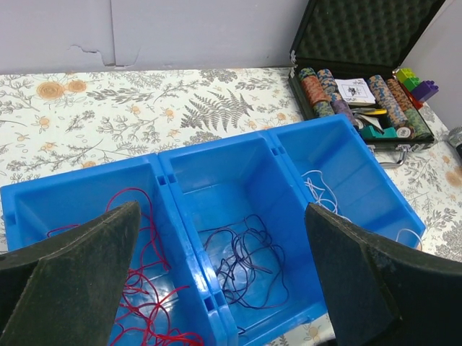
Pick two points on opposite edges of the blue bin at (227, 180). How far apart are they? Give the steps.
Real size ~ 23.8 cm
Edges: (218, 140), (290, 329)
Apparent size = sqrt((290 - 218)**2 + (329 - 140)**2) = 202 px
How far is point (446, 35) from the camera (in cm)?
71.2
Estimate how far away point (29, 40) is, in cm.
43.2
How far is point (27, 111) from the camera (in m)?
0.43
